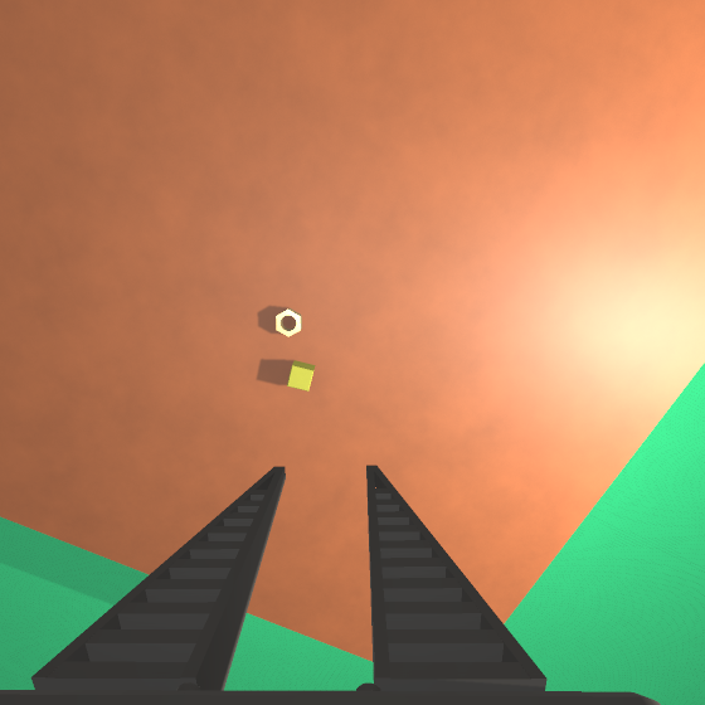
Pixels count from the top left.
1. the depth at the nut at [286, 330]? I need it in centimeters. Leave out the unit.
38.2
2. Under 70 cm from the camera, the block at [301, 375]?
Yes.
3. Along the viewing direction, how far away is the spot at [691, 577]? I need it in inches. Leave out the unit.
50.9
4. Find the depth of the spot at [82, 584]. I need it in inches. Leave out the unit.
48.0
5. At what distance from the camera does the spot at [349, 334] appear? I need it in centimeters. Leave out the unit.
39.8
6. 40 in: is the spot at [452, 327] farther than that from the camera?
No.
